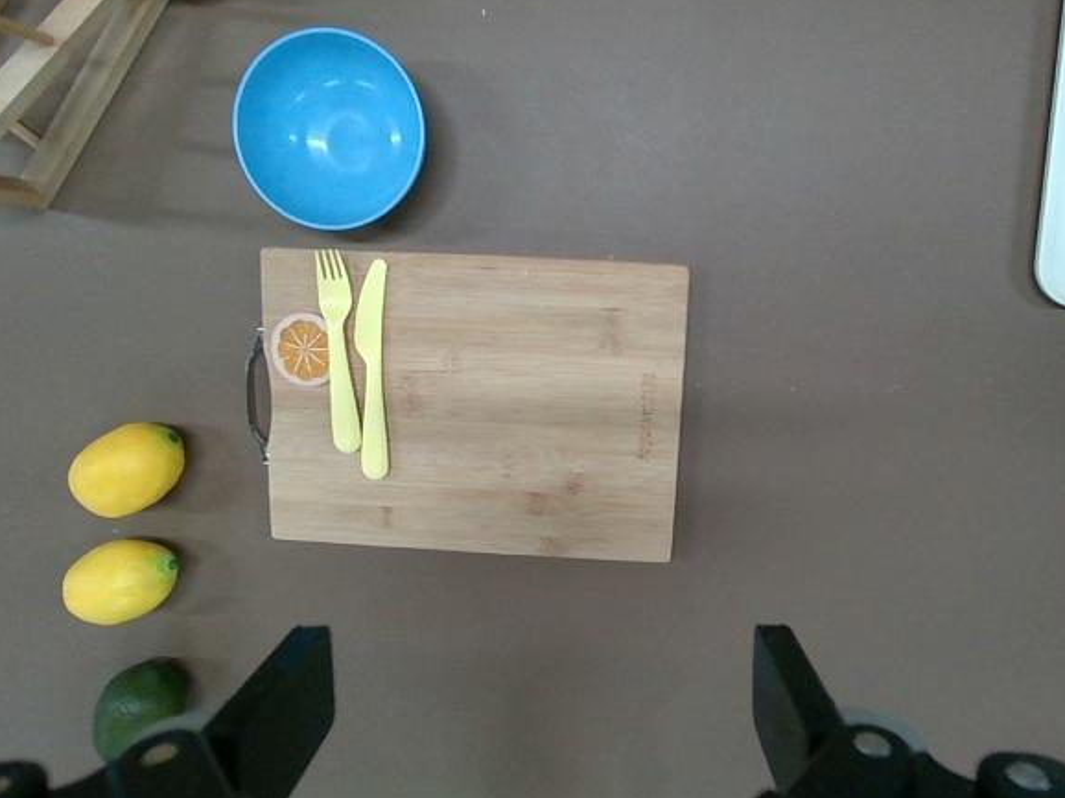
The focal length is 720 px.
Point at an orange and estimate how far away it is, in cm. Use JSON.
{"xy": [299, 345], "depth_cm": 54.5}
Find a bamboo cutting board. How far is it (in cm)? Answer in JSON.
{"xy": [533, 371], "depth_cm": 54.7}
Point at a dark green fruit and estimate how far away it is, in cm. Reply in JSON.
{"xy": [148, 693], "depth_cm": 56.2}
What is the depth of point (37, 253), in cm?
55.4
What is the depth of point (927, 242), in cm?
53.4
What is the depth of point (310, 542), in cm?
58.4
